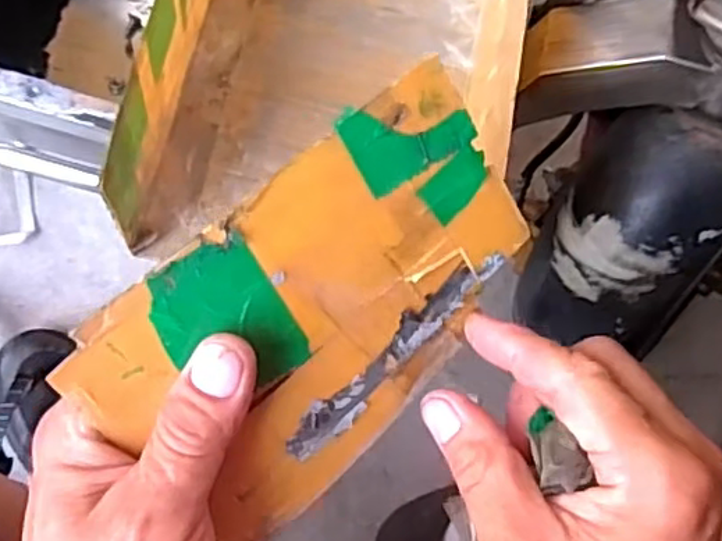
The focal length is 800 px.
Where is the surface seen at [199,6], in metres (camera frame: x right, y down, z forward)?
(-0.100, -0.163, 0.497)

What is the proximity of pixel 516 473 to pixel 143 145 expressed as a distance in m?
0.277

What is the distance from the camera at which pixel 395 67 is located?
20.56 inches

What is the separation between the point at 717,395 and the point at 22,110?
68.0cm

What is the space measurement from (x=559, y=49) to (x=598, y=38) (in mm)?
23

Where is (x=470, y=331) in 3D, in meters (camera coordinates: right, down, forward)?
(0.042, 0.024, 0.307)

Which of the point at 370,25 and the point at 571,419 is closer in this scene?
the point at 571,419

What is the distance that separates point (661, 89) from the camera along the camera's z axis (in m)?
0.470

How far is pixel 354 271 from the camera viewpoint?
279 millimetres

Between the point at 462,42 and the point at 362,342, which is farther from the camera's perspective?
the point at 462,42

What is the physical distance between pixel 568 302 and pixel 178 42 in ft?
1.012

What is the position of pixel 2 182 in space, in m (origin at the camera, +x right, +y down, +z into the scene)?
(-0.332, -0.081, 0.733)

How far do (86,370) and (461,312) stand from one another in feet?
0.454

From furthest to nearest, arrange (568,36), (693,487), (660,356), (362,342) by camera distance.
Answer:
(660,356) → (568,36) → (362,342) → (693,487)

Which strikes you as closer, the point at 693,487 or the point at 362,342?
the point at 693,487

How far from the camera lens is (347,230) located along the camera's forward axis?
27.4 centimetres

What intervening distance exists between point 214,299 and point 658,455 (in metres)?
0.153

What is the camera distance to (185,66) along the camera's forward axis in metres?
0.491

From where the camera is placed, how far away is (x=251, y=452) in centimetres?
28.2

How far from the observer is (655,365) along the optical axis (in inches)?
31.13

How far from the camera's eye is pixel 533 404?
11.88 inches

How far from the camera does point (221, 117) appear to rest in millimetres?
503

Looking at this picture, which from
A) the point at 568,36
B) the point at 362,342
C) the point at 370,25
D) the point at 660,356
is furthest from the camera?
the point at 660,356
